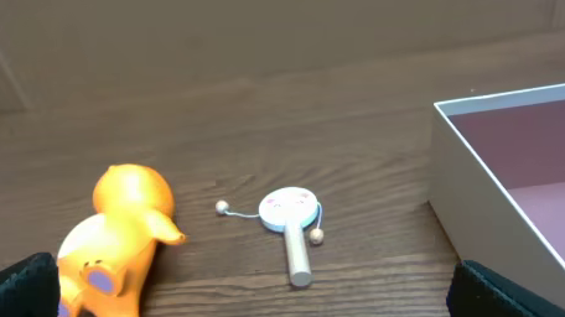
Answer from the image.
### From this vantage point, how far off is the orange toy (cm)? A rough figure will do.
About 24 cm

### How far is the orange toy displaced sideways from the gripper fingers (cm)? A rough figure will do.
Left by 9 cm

